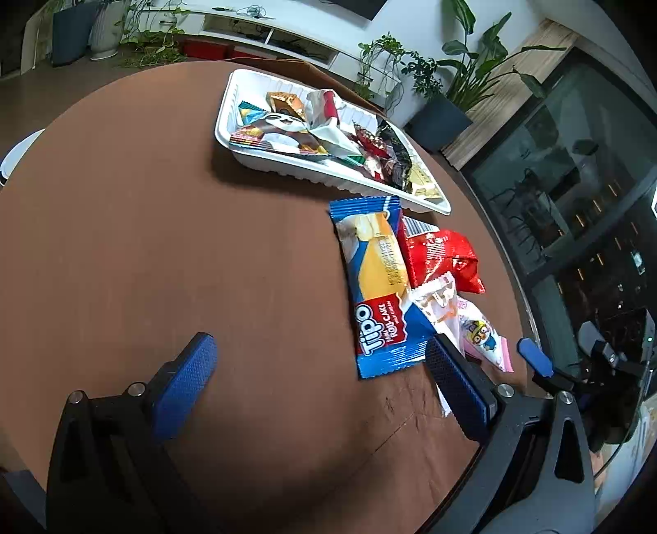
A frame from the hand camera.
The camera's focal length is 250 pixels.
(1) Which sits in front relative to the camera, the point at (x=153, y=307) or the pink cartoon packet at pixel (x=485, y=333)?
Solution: the point at (x=153, y=307)
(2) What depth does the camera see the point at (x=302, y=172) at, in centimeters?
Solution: 20.4 cm
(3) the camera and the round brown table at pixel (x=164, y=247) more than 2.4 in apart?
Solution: yes
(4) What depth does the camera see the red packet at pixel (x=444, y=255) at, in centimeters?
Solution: 20.0 cm
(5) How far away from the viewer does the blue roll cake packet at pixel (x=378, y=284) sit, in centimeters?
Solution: 17.0 cm
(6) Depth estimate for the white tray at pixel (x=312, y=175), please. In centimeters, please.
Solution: 20.9 cm
